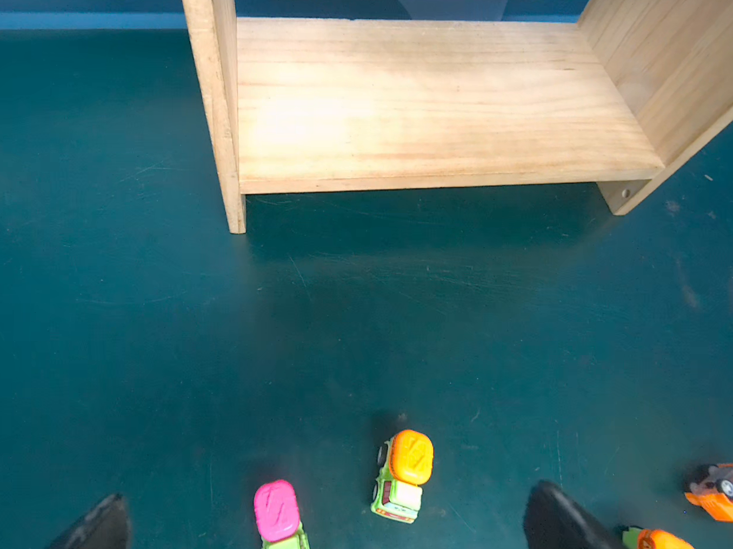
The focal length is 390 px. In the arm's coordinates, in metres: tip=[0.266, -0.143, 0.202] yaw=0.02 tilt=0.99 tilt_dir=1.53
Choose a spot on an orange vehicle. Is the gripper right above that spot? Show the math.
Orange vehicle: pixel (730, 491)
Spot straight below the gripper: (293, 520)
Offset right in the picture ≈ 0.301 m
Offset up in the picture ≈ 0.014 m
Picture right, in the arm's axes = (cos(yaw), sin(yaw)) = (cos(0.02), sin(0.02)) = (1.000, 0.020)
Picture up, in the arm's axes = (-sin(yaw), cos(yaw)) = (-0.020, 1.000)
Move = offset right * picture right + offset up * picture up = 0.301 * (1.000, 0.020) + 0.014 * (-0.020, 1.000) = (0.301, 0.020) m
Target = tip + move = (0.266, -0.143) + (0.301, 0.020) = (0.567, -0.123) m
Distance to move = sqrt(0.301^2 + 0.020^2) = 0.302 m
Lined up (within 0.02 m)? 0.302 >= 0.02, so no
